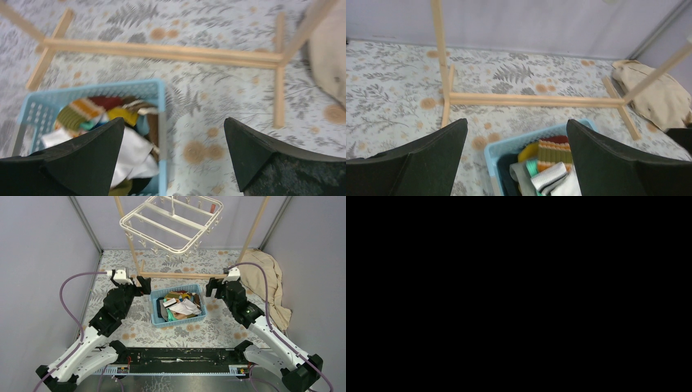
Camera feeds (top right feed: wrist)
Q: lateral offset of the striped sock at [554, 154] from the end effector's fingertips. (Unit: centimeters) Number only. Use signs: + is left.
-7.5

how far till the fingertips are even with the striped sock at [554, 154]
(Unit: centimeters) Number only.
6.5

